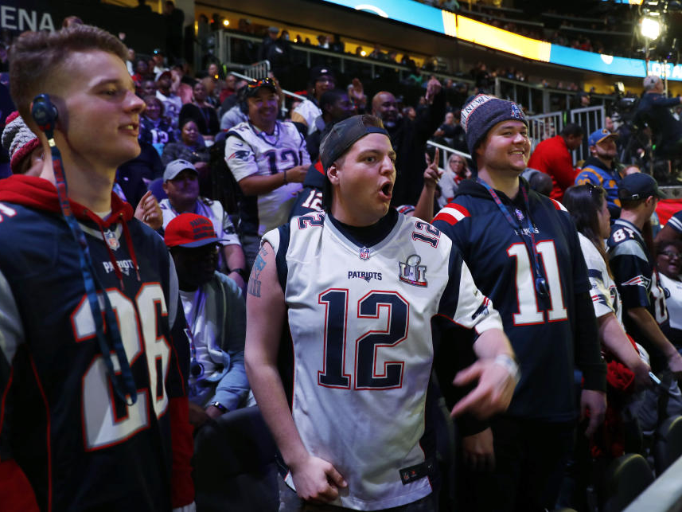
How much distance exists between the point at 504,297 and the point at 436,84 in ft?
6.96

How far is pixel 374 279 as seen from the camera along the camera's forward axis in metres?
1.95

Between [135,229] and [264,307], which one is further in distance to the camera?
[264,307]

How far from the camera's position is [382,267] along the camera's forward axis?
198cm

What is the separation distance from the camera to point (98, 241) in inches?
58.3

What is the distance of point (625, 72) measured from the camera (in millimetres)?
27824

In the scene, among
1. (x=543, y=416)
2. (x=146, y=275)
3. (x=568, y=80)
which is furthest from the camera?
(x=568, y=80)

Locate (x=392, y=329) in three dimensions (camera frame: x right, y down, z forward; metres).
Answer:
(0.15, 0.21, 1.91)

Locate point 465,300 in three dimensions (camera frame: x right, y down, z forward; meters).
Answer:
(0.38, 0.14, 2.01)

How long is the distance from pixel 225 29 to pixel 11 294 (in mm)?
14471

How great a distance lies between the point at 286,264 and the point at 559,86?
2655 centimetres

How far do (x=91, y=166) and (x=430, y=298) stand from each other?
40.3 inches

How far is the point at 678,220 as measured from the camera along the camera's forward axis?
18.9 ft

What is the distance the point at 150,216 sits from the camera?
3.49 m

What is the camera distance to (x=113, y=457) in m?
1.39

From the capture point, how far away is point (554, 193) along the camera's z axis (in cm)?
680

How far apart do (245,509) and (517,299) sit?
1288 millimetres

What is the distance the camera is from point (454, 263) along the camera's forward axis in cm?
207

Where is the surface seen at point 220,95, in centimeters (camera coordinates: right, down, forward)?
(-205, -271, 1104)

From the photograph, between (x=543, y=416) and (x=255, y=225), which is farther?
(x=255, y=225)

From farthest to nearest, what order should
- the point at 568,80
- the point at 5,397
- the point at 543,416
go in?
the point at 568,80 → the point at 543,416 → the point at 5,397

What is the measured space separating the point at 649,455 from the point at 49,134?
3.71 meters

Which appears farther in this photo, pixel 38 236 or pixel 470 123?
pixel 470 123
